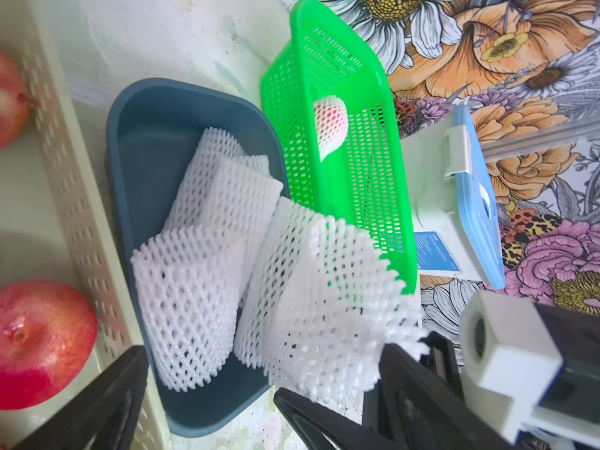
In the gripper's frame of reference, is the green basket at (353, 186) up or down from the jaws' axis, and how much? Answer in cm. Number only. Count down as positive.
7.8
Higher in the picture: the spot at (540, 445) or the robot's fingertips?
the robot's fingertips
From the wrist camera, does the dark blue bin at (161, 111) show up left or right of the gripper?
left
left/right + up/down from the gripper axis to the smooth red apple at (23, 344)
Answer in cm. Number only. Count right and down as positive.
[-12.6, 2.5]
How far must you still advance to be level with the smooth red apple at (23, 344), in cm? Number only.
2.6
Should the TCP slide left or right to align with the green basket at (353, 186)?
right
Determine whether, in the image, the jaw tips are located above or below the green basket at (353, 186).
below
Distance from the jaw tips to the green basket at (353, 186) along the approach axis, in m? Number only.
0.388
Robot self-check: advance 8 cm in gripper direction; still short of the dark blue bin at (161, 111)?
yes
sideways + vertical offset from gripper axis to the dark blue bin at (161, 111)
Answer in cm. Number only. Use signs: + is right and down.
[-9.1, -6.6]
